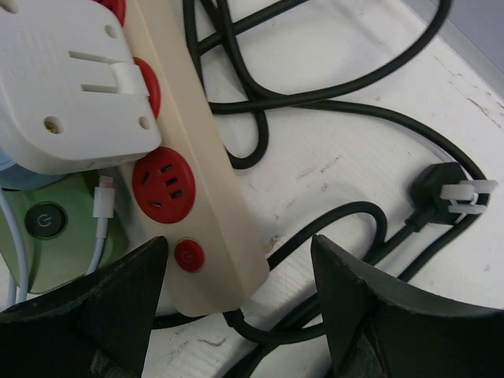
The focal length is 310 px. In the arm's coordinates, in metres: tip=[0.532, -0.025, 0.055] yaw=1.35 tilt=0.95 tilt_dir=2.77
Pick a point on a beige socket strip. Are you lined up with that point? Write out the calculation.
Beige socket strip: at (219, 222)
Spot straight below the gripper: (240, 242)
Offset right in the picture ~ -0.011 m
Offset up in the picture ~ 0.009 m
Picture right, in the arm's axes = (cos(yaw), sin(yaw)) = (cos(1.35), sin(1.35)) = (0.219, 0.976)
Picture up, in the arm's axes = (-sin(yaw), cos(yaw)) = (-0.976, 0.219)
Move = offset right * picture right + offset up * picture up = -0.011 * (0.219, 0.976) + 0.009 * (-0.976, 0.219) = (-0.011, -0.009) m
Target = tip + move = (0.532, -0.025) + (-0.011, -0.009) = (0.521, -0.034) m
Length of the move = sqrt((-0.011)**2 + (-0.009)**2) = 0.014 m
Lined up (within 0.02 m)? 0.014 < 0.02, so yes
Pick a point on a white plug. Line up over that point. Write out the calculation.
White plug: at (75, 113)
Spot straight below the gripper: (240, 242)
Offset right in the picture ~ -0.062 m
Offset up in the picture ~ 0.045 m
Picture right, in the arm's axes = (cos(yaw), sin(yaw)) = (cos(1.35), sin(1.35)) = (0.219, 0.976)
Picture up, in the arm's axes = (-sin(yaw), cos(yaw)) = (-0.976, 0.219)
Move = offset right * picture right + offset up * picture up = -0.062 * (0.219, 0.976) + 0.045 * (-0.976, 0.219) = (-0.057, -0.051) m
Target = tip + move = (0.532, -0.025) + (-0.057, -0.051) = (0.475, -0.076) m
Length of the move = sqrt((-0.057)**2 + (-0.051)**2) = 0.076 m
Lined up to begin with (within 0.02 m)? 0.076 >= 0.02, so no
